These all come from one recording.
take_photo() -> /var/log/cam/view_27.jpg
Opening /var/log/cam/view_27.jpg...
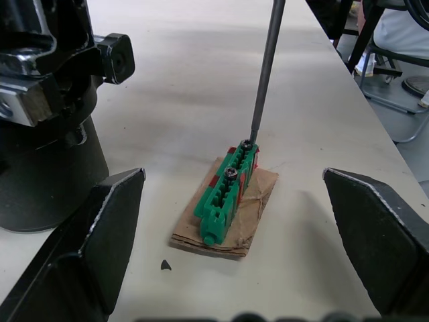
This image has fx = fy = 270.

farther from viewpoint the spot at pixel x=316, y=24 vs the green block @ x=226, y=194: spot at pixel x=316, y=24
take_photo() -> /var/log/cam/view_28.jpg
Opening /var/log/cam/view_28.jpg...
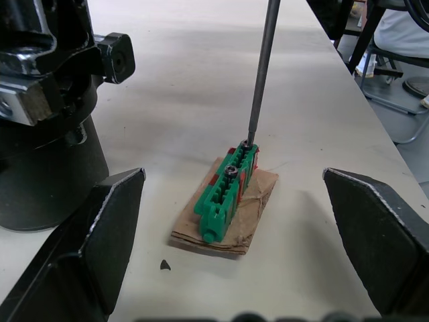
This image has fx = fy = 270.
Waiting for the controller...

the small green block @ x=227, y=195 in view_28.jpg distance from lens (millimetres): 92
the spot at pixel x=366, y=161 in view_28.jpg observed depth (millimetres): 133
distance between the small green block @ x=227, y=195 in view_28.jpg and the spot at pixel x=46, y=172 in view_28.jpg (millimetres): 60
